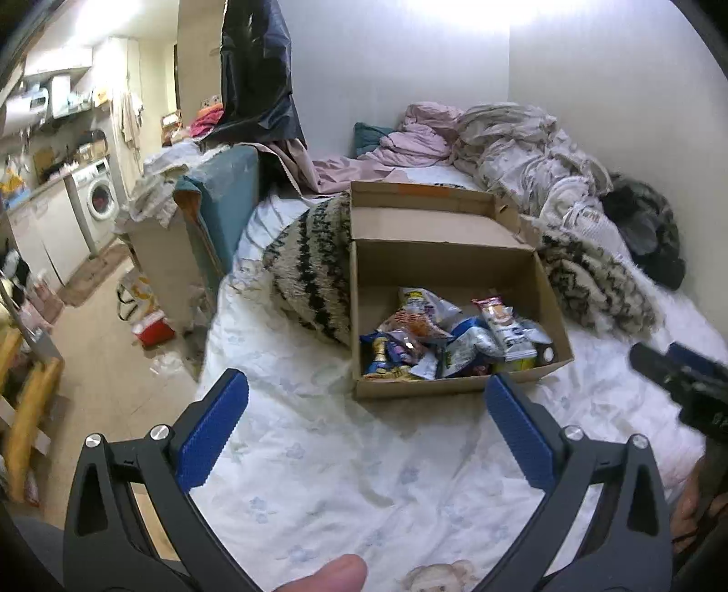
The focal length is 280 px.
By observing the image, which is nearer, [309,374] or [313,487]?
[313,487]

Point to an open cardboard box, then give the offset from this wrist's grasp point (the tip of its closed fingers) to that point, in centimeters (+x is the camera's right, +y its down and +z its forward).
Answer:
(460, 264), offset (13.9, -7.6, 26.7)

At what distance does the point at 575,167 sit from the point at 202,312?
131.0cm

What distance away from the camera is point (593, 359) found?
351 millimetres

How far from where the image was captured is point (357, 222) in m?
0.413

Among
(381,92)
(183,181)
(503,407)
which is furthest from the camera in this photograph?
(381,92)

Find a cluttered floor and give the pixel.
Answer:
(113,364)

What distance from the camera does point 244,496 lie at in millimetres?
220

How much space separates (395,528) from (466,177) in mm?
1380

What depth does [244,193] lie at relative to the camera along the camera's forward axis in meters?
0.667

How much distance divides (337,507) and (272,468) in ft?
0.275

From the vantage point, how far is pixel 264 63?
690 millimetres

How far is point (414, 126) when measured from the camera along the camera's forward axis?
1.372 m

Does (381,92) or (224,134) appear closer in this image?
(224,134)

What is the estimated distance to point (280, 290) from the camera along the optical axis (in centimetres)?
40.8

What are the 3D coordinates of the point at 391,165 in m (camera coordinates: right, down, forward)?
(0.125, -0.637, 1.304)

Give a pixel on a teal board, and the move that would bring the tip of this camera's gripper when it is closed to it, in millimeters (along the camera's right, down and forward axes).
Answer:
[227,195], offset (-295, -240, 389)

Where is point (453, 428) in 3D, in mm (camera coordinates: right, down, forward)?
(107, 167, 302)

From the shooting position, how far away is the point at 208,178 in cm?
43.2

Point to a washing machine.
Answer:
(98, 200)

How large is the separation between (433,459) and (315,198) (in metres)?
0.855

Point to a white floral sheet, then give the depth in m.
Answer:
[364, 455], 0.276 m
